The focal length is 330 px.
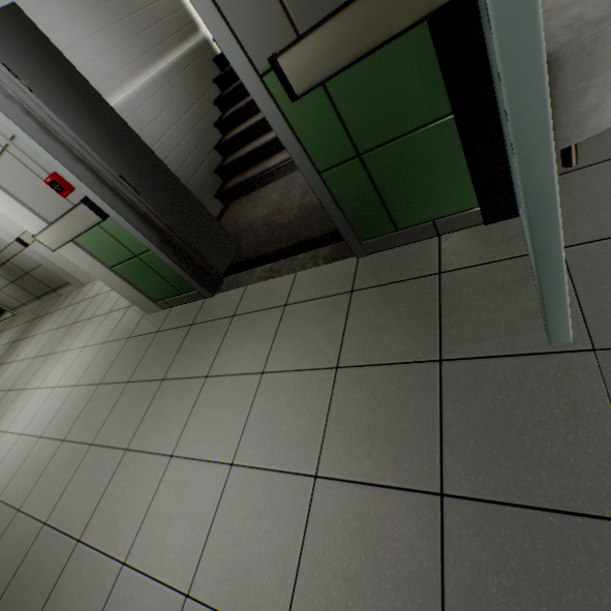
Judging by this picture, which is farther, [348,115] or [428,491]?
[348,115]

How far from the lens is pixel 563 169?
64.5 inches

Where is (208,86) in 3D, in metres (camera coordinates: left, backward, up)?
(1.31, -4.43, 2.97)

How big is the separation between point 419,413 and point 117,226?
2399 millimetres

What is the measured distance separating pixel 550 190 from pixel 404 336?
2.97 feet

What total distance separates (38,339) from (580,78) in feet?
22.3

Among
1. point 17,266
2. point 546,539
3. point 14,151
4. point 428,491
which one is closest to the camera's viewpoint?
point 546,539

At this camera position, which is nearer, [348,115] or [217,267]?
[348,115]

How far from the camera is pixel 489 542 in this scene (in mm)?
973

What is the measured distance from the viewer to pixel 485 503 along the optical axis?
1029 mm

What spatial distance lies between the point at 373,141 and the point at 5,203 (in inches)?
109

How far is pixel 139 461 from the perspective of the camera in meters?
2.07

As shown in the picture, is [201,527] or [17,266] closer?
[201,527]

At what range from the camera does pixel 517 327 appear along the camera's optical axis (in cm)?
130

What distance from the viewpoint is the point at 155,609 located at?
4.66ft

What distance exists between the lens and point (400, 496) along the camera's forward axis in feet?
3.84

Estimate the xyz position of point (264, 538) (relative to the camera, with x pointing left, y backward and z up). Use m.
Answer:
(0.16, -1.35, -0.93)

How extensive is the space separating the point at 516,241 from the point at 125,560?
2440mm

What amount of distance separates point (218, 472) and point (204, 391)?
1.94ft

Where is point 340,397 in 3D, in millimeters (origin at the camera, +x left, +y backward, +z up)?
(-165, -1550, -427)

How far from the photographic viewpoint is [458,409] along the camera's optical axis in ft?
4.05

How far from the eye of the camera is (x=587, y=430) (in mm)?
999

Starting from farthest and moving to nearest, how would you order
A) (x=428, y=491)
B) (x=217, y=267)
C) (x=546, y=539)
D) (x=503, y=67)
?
(x=217, y=267) > (x=428, y=491) > (x=546, y=539) > (x=503, y=67)
